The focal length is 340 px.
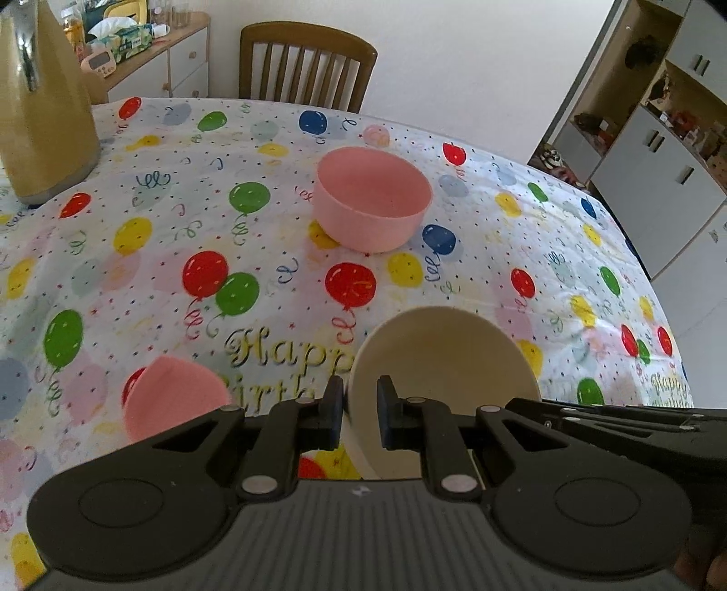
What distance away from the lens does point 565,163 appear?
2355mm

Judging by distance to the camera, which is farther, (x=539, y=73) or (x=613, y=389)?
(x=539, y=73)

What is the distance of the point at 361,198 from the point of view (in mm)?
342

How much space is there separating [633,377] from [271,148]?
21.08 inches

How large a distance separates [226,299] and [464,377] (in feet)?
0.62

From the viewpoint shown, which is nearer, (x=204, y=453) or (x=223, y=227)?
(x=204, y=453)

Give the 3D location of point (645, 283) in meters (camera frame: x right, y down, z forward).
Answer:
(0.508, -0.034, 0.444)

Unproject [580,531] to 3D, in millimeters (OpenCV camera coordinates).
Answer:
(38, 39, 39)

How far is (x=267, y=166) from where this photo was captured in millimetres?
360

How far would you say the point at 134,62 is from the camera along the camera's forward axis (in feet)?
1.55

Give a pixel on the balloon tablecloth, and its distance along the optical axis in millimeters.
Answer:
(150,254), 264 millimeters

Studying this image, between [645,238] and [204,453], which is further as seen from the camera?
[645,238]

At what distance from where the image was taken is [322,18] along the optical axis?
2.570 ft

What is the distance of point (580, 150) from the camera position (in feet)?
7.19

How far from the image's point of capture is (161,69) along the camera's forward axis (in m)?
0.58

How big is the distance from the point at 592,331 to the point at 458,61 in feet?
3.35

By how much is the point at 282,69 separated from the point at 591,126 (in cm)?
258.4

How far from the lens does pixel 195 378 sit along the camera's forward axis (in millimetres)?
201
